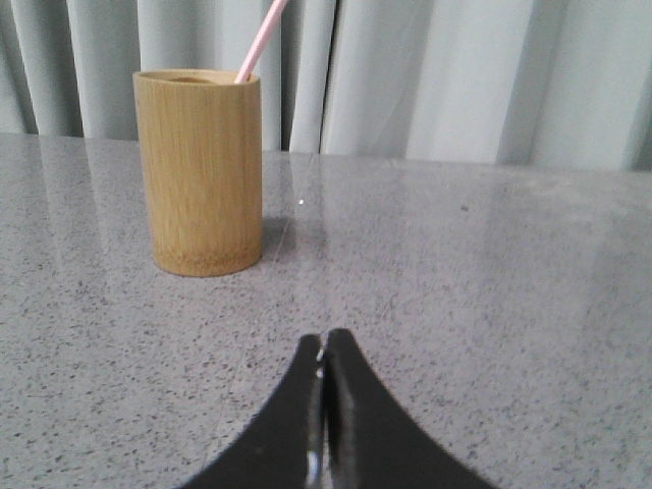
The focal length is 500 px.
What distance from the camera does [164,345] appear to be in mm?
269

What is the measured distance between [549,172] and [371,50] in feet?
0.903

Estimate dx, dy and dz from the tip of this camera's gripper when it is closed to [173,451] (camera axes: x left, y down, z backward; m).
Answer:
(0.064, 0.057, -0.088)

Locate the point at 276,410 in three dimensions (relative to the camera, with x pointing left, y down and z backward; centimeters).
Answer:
(0.9, 2.8, -8.1)

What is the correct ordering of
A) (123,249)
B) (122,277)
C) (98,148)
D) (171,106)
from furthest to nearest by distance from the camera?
(98,148) → (123,249) → (122,277) → (171,106)

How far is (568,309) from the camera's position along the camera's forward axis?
32.4 cm

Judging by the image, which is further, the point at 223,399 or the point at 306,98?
the point at 306,98

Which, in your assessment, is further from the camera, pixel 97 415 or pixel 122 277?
pixel 122 277

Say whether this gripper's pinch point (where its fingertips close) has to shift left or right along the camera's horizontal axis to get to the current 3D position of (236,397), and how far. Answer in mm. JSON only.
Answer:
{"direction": "left", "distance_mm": 44}

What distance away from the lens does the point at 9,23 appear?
647 mm

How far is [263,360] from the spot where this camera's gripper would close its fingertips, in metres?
0.152

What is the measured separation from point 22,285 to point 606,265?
1.361 ft

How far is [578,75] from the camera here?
64.9 cm

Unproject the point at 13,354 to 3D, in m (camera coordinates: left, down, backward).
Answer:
(0.162, 0.062, -0.258)

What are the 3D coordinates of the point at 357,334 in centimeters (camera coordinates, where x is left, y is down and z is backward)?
(-1.6, 5.8, -28.7)

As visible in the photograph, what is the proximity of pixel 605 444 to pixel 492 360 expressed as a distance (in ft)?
0.215

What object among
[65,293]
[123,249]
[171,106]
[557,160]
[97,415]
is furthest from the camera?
[557,160]

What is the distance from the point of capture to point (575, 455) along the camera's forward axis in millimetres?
212

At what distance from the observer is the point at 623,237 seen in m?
0.442

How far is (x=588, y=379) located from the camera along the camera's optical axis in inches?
10.21

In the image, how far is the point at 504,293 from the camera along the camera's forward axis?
0.339 m

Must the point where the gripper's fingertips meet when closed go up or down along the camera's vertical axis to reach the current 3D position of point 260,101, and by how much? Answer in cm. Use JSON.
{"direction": "up", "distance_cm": 11.8}

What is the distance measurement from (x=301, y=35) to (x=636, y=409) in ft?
1.807

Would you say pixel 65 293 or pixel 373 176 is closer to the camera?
pixel 65 293

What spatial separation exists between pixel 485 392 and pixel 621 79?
553mm

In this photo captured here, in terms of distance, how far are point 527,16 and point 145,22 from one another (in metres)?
0.464

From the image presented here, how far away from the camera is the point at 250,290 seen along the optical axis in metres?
0.326
